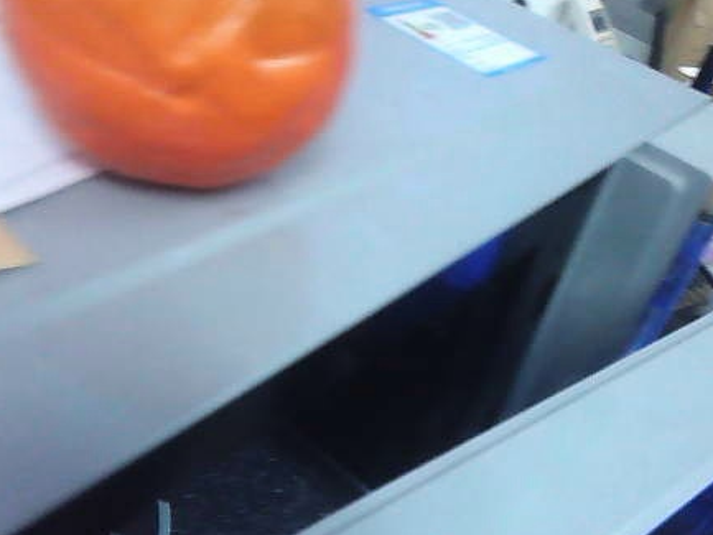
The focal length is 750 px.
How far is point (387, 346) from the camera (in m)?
0.186
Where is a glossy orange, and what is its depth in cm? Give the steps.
Location: (188, 58)
Edges: (20, 61), (348, 61)
Span in pixels = 348 − 20 = 328 px
Actual span ≈ 6.5 cm
Depth = focal length × actual span / span in pixels = 750 × 6.5 / 328 = 14.9 cm
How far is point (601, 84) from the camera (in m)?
0.299
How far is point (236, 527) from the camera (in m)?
0.364
